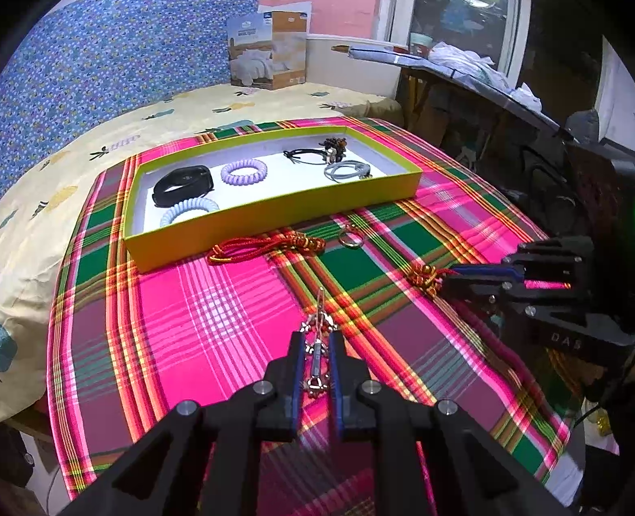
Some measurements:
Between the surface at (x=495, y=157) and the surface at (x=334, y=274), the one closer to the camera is the surface at (x=334, y=274).
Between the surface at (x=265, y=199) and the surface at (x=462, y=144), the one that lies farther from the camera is the surface at (x=462, y=144).
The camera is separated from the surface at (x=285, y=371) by 8.6 centimetres.
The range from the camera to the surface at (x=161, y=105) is 92.1 centimetres.
